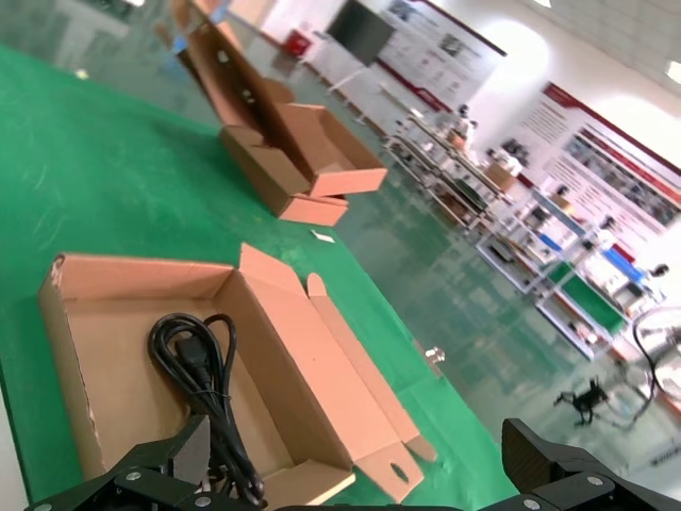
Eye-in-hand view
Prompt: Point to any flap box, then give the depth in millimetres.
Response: (64, 352), 296 mm

